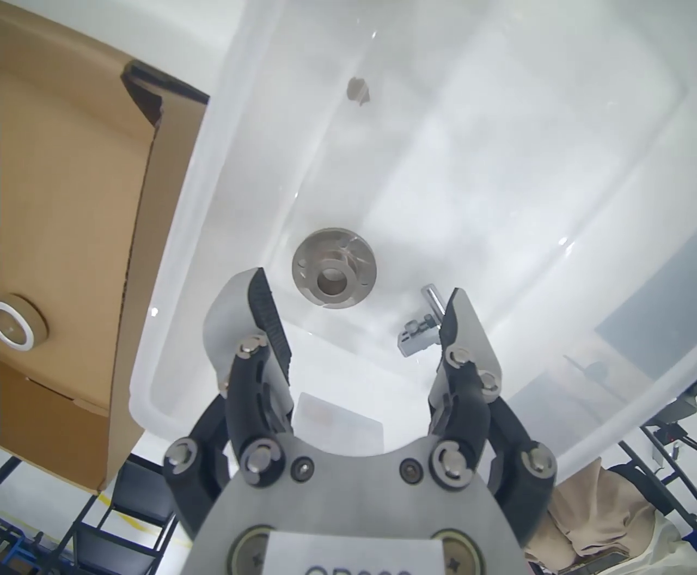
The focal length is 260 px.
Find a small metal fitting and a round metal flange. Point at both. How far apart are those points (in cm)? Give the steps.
Small metal fitting: at (416, 331), depth ≈ 18.7 cm
Round metal flange: at (332, 268), depth ≈ 16.4 cm
Difference across the image ≈ 7.3 cm
Depth difference = 18.7 - 16.4 = 2.3 cm
Straight-line distance = sqrt(difference across the image^2 + depth difference^2) = sqrt(7.3^2 + 2.3^2) = 7.7 cm
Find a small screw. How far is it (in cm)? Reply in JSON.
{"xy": [358, 90], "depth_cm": 13.4}
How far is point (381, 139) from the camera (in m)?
0.14
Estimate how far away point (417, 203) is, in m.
0.16
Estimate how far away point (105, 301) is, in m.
0.20
